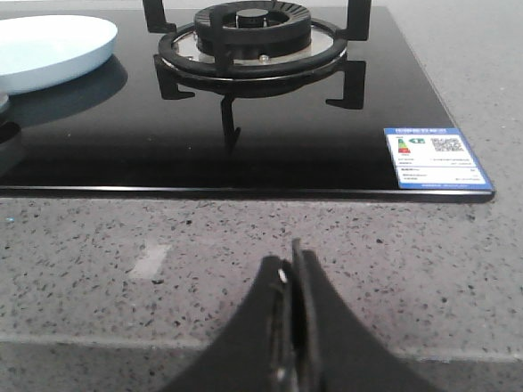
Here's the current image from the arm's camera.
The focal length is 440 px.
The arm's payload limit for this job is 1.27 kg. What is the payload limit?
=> The payload limit is 1.27 kg.
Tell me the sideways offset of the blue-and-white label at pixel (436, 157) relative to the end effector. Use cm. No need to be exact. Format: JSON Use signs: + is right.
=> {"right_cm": 8}
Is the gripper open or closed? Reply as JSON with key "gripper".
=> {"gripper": "closed"}
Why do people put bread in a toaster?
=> People toast bread to make it warm, brown and crisp.
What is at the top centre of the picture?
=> It is a black gas burner on a stove.
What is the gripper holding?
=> Nothing
